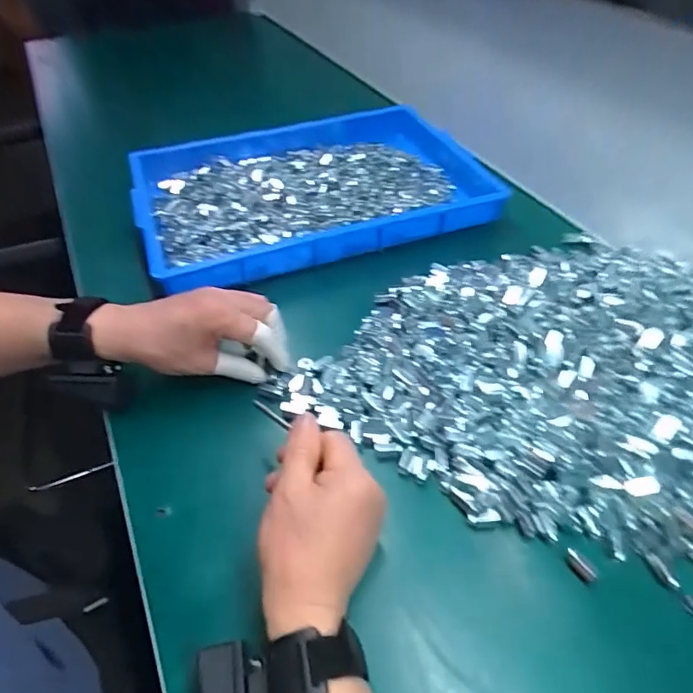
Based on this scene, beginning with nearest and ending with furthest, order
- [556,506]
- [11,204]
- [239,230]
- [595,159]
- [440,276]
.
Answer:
[556,506]
[440,276]
[239,230]
[11,204]
[595,159]

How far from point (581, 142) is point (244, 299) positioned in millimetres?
1126

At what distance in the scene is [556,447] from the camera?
0.378 meters

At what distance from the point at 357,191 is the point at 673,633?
53.8 centimetres

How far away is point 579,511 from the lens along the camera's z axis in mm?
368

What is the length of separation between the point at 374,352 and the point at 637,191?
1.224 m

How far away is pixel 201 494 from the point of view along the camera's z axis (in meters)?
0.395

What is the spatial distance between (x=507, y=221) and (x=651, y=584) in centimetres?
41.8

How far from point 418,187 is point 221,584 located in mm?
515

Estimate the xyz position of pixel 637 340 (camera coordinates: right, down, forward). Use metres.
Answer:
(0.232, -0.005, 0.395)

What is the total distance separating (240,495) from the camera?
40.0 cm

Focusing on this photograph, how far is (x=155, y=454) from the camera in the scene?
0.413m

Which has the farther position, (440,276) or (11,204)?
(11,204)

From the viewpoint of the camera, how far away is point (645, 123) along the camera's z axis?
1164 mm

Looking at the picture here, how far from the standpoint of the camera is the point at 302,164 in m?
0.691

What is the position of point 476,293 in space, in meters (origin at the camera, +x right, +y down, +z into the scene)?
(0.123, -0.050, 0.469)

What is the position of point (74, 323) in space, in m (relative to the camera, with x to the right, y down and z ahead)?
(-0.216, -0.019, 0.395)

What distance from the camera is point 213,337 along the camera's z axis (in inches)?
15.89

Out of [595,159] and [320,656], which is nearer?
[320,656]

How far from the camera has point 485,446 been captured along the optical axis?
1.270ft

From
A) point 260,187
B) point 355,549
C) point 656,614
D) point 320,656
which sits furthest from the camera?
point 260,187

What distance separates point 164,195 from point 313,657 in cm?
57.0

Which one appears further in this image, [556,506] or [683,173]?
[683,173]
